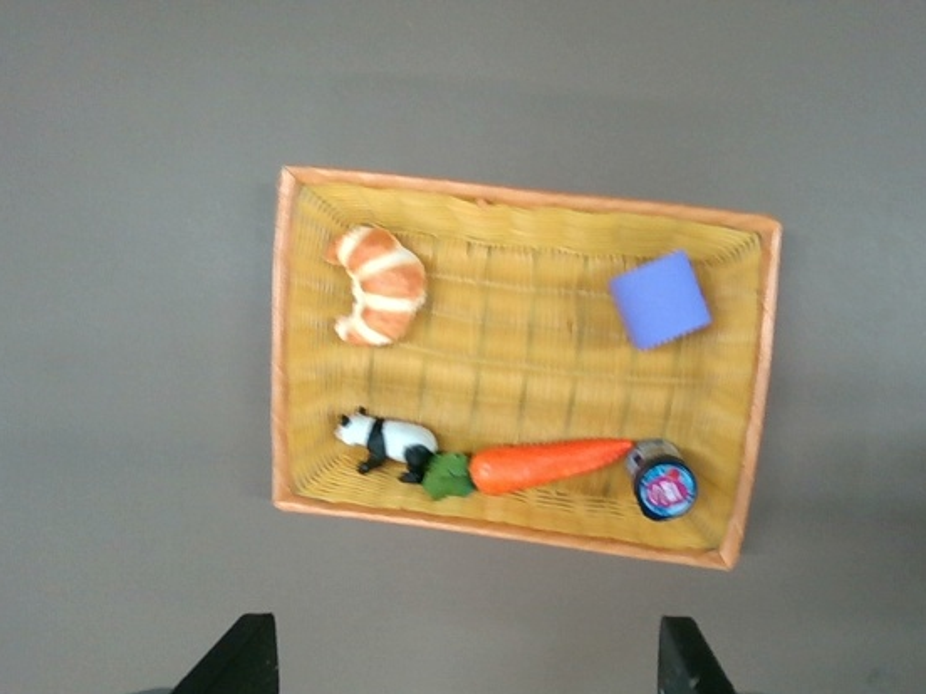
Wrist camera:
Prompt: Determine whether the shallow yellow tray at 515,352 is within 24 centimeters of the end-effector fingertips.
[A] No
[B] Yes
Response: A

